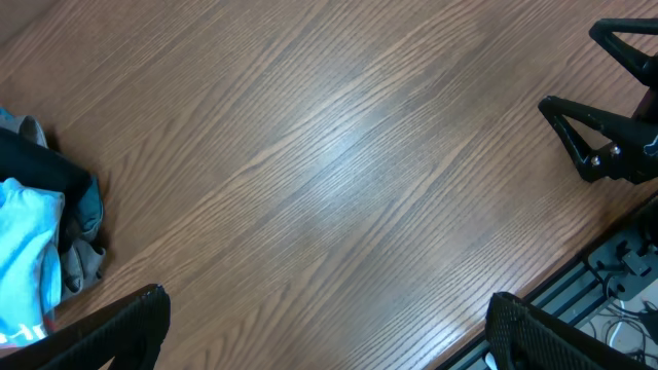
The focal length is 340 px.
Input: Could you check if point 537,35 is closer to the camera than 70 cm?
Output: yes
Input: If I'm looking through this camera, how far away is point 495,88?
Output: approx. 45.1 cm
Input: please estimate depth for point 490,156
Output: approx. 44.6 cm
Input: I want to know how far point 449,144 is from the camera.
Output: approx. 45.0 cm
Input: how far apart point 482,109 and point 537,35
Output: approx. 12.8 cm
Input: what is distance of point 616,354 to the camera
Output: approx. 6.1 cm
